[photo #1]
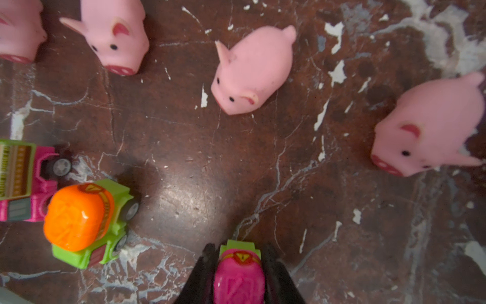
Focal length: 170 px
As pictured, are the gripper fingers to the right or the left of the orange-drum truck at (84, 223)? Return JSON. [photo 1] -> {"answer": "right"}
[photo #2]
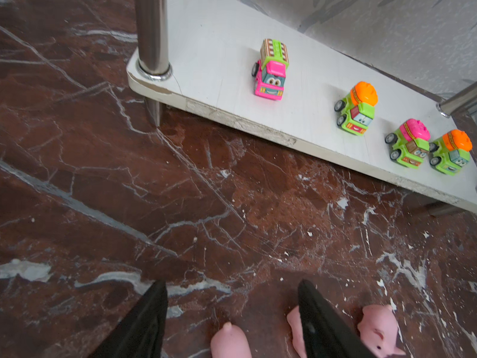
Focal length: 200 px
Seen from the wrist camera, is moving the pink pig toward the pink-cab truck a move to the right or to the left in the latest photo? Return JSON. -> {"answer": "left"}
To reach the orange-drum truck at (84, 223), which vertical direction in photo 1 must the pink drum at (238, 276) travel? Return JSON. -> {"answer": "up"}
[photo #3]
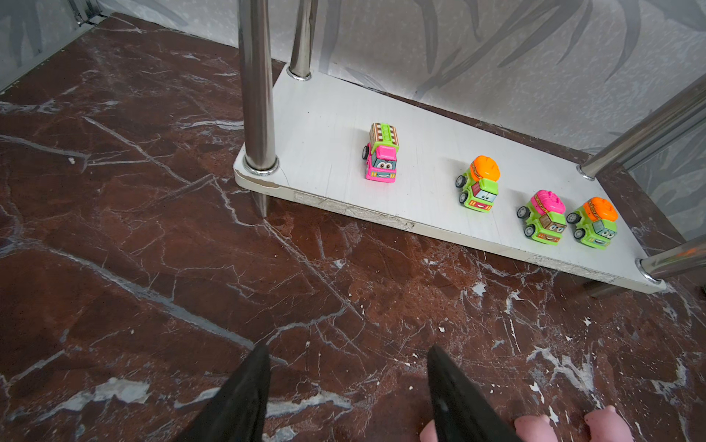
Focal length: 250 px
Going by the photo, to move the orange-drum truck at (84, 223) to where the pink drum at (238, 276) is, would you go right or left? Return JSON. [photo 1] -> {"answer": "right"}
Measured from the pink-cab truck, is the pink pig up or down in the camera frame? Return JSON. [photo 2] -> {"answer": "down"}
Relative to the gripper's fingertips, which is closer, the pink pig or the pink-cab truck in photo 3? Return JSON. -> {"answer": "pink-cab truck"}
